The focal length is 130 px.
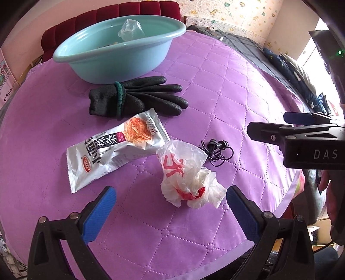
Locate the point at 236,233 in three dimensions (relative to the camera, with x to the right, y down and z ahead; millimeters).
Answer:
(91, 117, 138)

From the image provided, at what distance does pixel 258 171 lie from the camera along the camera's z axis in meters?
0.172

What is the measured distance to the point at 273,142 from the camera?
0.090 meters

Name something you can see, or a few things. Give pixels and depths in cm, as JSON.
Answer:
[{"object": "teal basin", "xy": [121, 58], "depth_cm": 14.7}, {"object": "crumpled white-and-red plastic bag", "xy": [190, 179], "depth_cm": 11.7}, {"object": "silver snack packet", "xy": [116, 148], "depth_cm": 13.7}]

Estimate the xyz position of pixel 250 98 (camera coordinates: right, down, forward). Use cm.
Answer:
(16.8, -10.7, 22.7)

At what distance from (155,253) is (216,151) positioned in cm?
15.4

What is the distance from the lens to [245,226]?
7.0cm

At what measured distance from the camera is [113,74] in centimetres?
17.9

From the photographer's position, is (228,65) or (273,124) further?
(228,65)

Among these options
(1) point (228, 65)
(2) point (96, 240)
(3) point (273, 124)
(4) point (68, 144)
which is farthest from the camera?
(1) point (228, 65)

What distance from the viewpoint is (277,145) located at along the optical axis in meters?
0.086

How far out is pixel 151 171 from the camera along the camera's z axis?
163 millimetres

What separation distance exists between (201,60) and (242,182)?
283mm

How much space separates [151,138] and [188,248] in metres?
0.144

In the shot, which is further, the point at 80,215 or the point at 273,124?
the point at 273,124

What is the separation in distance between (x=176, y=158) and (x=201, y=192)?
4.3 centimetres

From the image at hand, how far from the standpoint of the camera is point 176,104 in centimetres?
18.2

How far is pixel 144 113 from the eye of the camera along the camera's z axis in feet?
0.569
